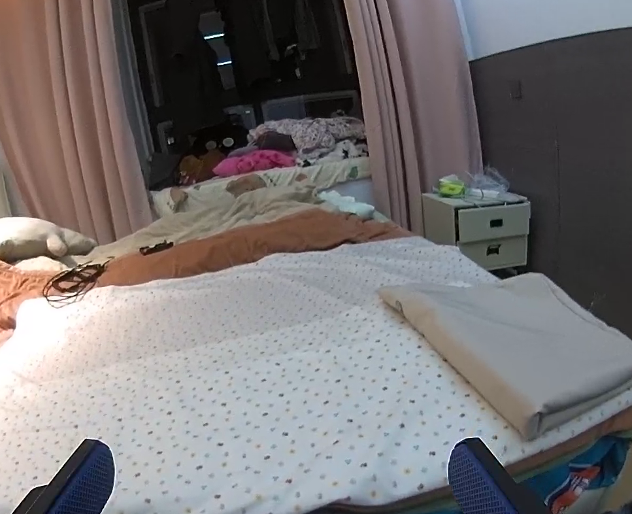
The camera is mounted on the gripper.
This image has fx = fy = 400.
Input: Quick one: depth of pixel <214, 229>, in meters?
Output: 1.490 m.
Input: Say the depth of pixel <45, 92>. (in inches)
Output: 65.0 in.
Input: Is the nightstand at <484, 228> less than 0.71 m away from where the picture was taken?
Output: Nope.
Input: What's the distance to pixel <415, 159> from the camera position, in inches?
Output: 78.5 in.
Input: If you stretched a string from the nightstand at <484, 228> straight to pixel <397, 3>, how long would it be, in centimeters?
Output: 122.9 cm.
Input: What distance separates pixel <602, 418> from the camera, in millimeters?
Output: 415 mm.
